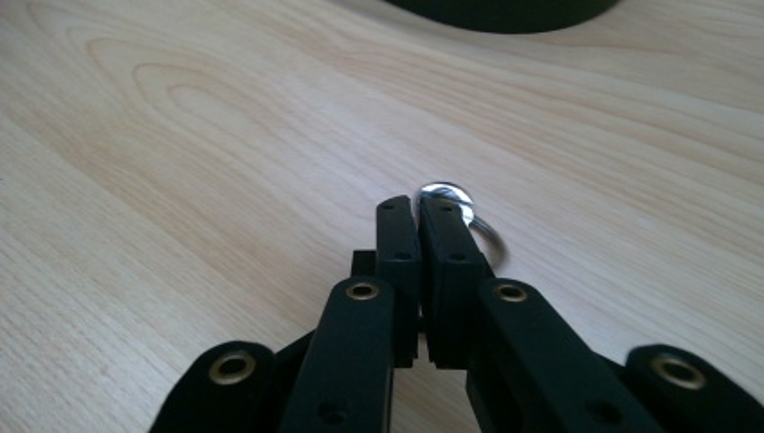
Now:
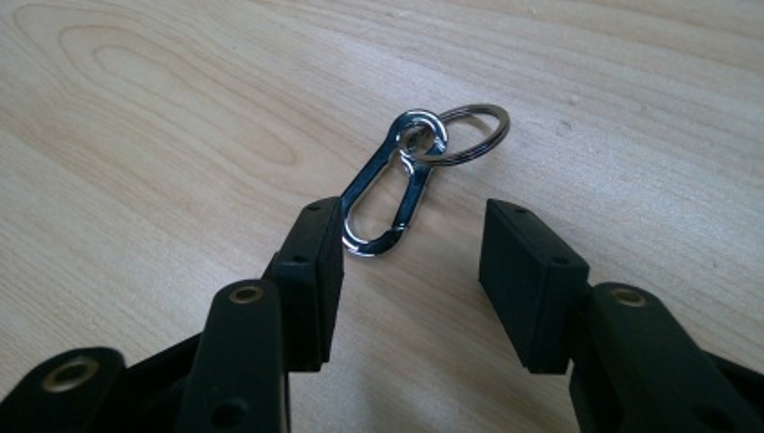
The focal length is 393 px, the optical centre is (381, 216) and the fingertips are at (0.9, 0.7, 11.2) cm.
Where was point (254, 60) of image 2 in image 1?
[342, 121]
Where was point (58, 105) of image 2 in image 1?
[117, 129]
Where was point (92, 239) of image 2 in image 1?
[126, 271]
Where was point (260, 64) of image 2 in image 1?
[348, 125]
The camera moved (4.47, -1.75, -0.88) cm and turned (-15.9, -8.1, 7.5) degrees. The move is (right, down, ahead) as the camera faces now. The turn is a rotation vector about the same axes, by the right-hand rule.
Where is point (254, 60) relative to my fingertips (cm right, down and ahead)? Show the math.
In image 1: (342, 121)
Lens distortion: small
Without the rotation = (342, 121) rotated by (15.9, 8.1, -7.5) degrees = (376, -2)
Disparity in x = 376 - 254 = 122 px
Pixels from centre = 376 - 381 = -5 px
Depth = (focal length * move right - pixels from centre * move ahead) / disparity = (393 * 4.47 - (-5) * (-0.88)) / 122 = (1756.71 - 4.4) / 122 = 1752.31 / 122 = 14.4 cm
Right of the camera = (x - centre x) * depth / focal length = (254 - 381) * 14.4 / 393 = -4.7 cm
Down from the camera = (y - centre y) * depth / focal length = (60 - 216) * 14.4 / 393 = -5.7 cm
Offset = (right, down, depth) - fingertips = (-4.7, -5.7, 14.4) - (0.9, 0.7, 11.2) = (-5.6, -6.4, 3.2) cm
Would the fingertips close on that exact spot? no
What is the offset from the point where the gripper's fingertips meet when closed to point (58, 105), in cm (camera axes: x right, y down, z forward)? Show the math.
In image 1: (117, 129)
Lens distortion: small
Without the rotation = (117, 129) rotated by (15.9, 8.1, -7.5) degrees = (156, 51)
Disparity in x = 156 - 58 = 98 px
Pixels from centre = 156 - 381 = -225 px
Depth = (focal length * move right - pixels from centre * move ahead) / disparity = (393 * 4.47 - (-225) * (-0.88)) / 98 = (1756.71 - 198) / 98 = 1558.71 / 98 = 15.9 cm
Right of the camera = (x - centre x) * depth / focal length = (58 - 381) * 15.9 / 393 = -13.1 cm
Down from the camera = (y - centre y) * depth / focal length = (105 - 216) * 15.9 / 393 = -4.5 cm
Offset = (right, down, depth) - fingertips = (-13.1, -4.5, 15.9) - (0.9, 0.7, 11.2) = (-14.0, -5.2, 4.7) cm
Would the fingertips close on that exact spot? no
